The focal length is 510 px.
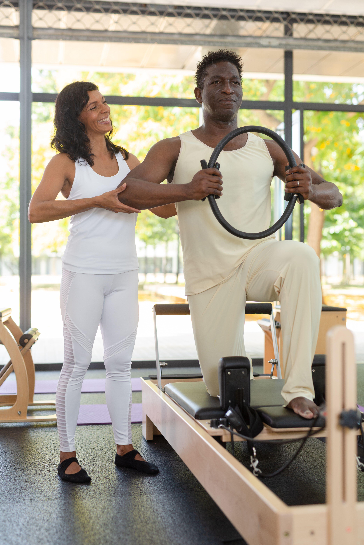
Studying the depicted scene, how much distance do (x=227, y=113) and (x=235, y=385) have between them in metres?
1.07

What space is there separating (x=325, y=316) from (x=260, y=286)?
5.82 feet

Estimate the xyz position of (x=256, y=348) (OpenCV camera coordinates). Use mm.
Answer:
(711, 727, 4852)

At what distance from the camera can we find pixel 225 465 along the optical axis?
1343 millimetres

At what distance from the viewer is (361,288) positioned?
11711 mm

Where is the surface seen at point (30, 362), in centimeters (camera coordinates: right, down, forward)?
(-92, 55, 311)

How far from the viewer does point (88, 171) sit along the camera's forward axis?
6.71 ft

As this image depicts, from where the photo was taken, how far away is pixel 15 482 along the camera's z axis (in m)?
1.97

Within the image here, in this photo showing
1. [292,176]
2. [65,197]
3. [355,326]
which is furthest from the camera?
[355,326]

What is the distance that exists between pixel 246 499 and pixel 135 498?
724 millimetres

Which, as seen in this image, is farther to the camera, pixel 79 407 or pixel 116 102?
pixel 116 102

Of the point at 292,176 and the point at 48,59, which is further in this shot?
the point at 48,59

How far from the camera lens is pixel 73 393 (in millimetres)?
2004

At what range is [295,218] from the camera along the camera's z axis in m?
4.77

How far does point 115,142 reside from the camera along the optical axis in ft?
11.4

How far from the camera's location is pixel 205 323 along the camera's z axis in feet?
6.68

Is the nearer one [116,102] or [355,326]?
[116,102]

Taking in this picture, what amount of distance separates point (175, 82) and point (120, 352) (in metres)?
3.25

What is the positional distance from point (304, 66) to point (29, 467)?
4.25 meters

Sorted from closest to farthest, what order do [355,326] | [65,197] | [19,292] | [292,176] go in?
[292,176] → [65,197] → [19,292] → [355,326]

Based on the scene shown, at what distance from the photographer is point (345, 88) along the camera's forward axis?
4.88m

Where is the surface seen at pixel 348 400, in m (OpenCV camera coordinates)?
(0.35, 0.27, 1.08)

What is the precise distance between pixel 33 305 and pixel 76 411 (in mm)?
2516
